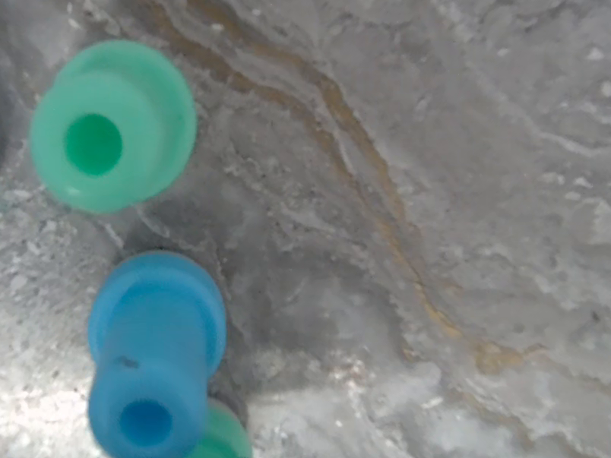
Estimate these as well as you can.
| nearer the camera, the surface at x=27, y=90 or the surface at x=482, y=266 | the surface at x=27, y=90 |
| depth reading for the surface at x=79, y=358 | 4.1 inches |
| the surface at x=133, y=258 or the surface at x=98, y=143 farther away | the surface at x=133, y=258 |
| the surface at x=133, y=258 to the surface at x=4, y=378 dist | 1.7 inches |
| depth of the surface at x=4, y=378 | 4.0 inches |
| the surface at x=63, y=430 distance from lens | 4.3 inches |
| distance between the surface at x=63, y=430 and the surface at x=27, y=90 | 2.8 inches |
